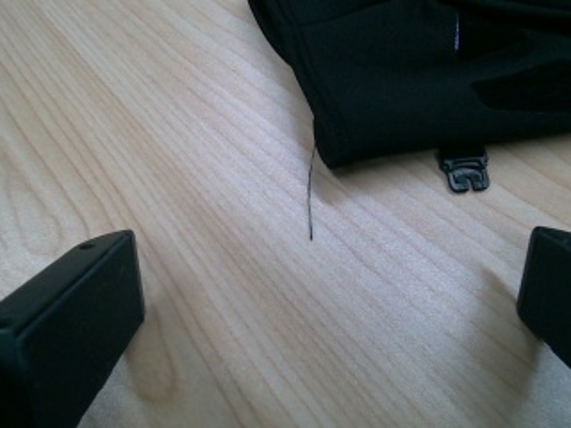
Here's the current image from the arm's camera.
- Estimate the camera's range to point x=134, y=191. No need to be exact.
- 113mm.
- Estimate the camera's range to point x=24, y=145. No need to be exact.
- 121mm.
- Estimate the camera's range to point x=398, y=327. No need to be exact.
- 94mm.
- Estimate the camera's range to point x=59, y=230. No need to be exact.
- 107mm.
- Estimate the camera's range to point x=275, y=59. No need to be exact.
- 136mm.
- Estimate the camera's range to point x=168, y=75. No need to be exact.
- 133mm.
